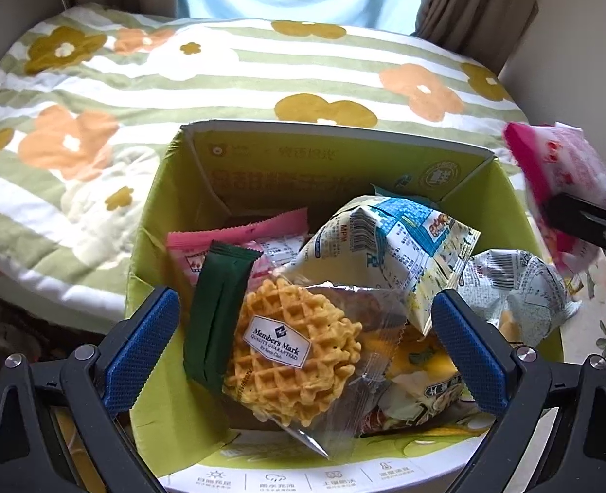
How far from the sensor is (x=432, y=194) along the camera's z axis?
30.8 cm

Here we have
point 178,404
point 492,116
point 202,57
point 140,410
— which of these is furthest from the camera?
point 492,116

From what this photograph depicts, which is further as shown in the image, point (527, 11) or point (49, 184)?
point (527, 11)

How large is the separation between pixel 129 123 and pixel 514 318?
30.93 inches

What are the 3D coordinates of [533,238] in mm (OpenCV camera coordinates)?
(209, 1, 215)

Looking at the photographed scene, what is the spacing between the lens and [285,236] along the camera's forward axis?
0.784 feet

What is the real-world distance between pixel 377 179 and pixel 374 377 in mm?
188

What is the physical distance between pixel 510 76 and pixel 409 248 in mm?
1474

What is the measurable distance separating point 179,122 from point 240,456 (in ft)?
2.181

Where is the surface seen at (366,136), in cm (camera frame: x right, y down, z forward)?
(5.4, -9.2, 23.8)

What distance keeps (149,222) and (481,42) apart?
1.545 m

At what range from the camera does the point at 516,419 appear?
4.5 cm

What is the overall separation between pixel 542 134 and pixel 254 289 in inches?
7.65

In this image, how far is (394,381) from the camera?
0.192 meters

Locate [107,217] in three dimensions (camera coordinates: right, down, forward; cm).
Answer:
(-36.5, -4.2, 47.6)

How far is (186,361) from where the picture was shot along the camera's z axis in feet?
0.578

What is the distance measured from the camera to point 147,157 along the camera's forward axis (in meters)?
0.555

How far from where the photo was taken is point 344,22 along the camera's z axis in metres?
1.114

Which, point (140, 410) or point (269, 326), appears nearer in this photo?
point (140, 410)

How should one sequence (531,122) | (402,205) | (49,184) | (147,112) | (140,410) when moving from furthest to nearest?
(531,122), (147,112), (49,184), (402,205), (140,410)

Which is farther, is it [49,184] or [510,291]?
[49,184]

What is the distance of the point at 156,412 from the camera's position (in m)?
0.139

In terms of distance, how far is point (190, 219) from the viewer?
0.808ft
